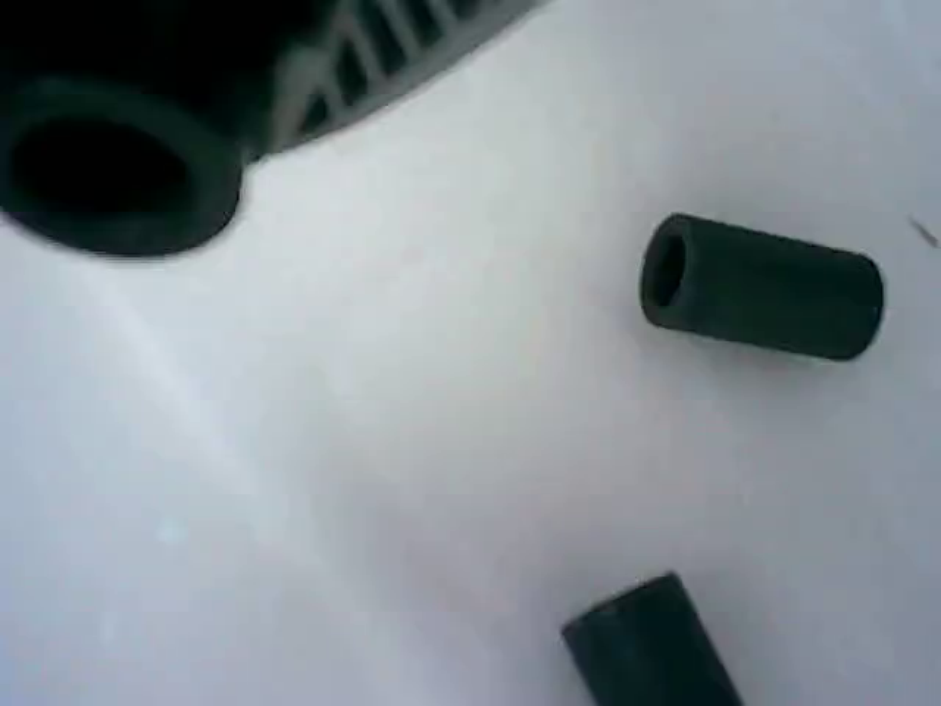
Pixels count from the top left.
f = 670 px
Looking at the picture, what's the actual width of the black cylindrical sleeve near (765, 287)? Probably around 2 cm.
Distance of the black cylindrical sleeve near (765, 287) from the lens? Close to 11 cm.
